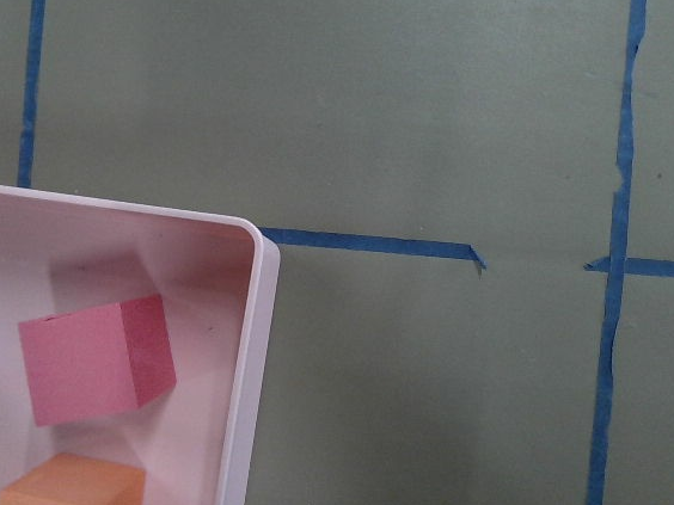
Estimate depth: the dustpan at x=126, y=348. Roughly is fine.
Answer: I can't spot any dustpan.
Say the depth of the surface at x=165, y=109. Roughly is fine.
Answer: 15 inches.
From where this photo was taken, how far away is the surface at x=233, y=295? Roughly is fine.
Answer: 14 inches.
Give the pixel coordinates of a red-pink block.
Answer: x=96, y=357
